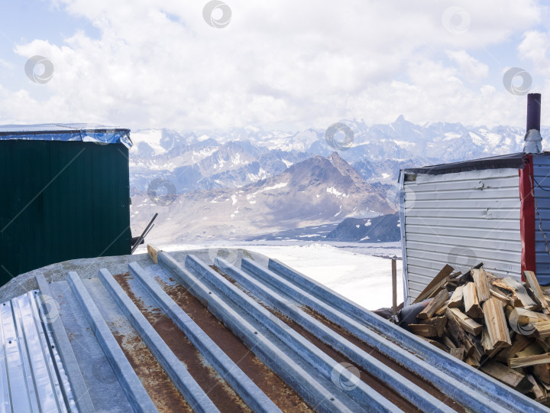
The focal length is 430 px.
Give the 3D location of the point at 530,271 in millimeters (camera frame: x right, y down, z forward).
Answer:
(4070, 1030, 6899)

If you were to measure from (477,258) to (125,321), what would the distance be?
6.97 m

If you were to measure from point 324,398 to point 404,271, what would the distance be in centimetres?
855

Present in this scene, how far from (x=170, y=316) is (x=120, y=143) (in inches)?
241

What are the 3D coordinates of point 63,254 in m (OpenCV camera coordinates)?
(-4.26, 0.96, 8.50)

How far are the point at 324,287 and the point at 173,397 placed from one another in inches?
91.7

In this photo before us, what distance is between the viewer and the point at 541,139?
10190 millimetres

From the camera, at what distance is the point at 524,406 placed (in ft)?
9.60

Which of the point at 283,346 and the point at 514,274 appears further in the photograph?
the point at 514,274

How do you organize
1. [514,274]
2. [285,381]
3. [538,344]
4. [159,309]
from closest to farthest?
[285,381], [159,309], [538,344], [514,274]

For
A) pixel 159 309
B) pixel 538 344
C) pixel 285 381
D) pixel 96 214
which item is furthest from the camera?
pixel 96 214

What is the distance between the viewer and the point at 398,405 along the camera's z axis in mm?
2857

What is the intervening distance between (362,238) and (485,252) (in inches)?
2026

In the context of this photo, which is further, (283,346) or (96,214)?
(96,214)

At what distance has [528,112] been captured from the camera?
438 inches

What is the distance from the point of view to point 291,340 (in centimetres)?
341

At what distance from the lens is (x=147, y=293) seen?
4.15 meters

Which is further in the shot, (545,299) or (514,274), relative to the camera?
(514,274)

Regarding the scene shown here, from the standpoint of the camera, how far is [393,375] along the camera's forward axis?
3.10 metres

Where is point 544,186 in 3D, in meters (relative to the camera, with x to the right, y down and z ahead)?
(4.50, -0.34, 7.24)

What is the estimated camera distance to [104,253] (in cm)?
892

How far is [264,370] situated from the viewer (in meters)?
3.03

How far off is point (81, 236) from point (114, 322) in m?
5.80
